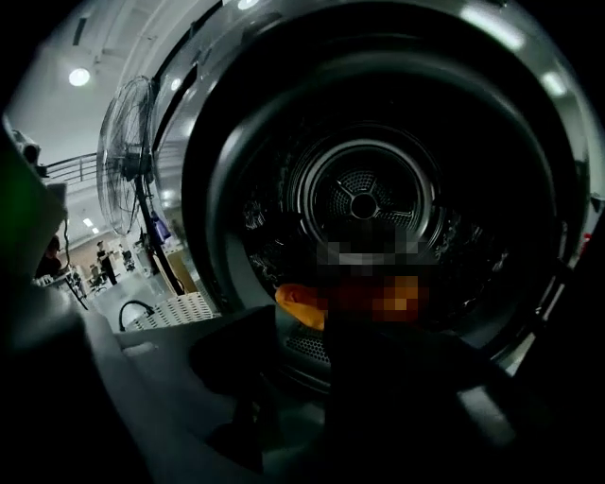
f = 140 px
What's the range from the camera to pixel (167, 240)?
Looks like 43.7 inches.

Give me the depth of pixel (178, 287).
About 23.4 inches from the camera.

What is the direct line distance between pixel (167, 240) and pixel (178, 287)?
It's about 34.0 inches.

